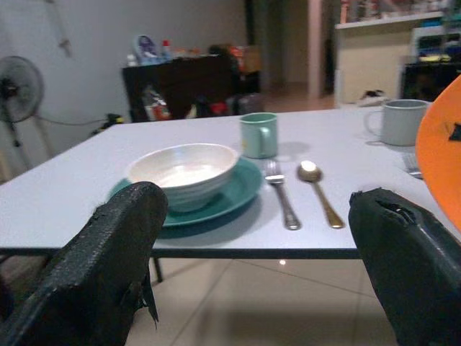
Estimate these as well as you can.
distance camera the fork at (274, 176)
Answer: Close to 0.503 m.
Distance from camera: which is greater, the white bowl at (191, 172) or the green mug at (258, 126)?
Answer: It's the green mug.
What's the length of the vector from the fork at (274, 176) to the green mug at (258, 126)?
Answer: I get 0.115 m.
